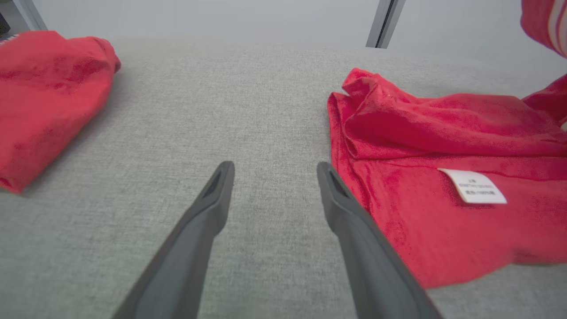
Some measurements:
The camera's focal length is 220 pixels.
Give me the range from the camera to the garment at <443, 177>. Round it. It's roughly 14 centimeters from the lens.
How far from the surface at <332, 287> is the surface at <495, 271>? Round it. Best guess: 9 centimeters.
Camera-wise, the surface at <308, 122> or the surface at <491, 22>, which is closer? Closer: the surface at <308, 122>
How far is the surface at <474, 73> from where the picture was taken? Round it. Roughly 27 centimeters.
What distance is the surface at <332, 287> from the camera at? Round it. Close to 11 centimeters.
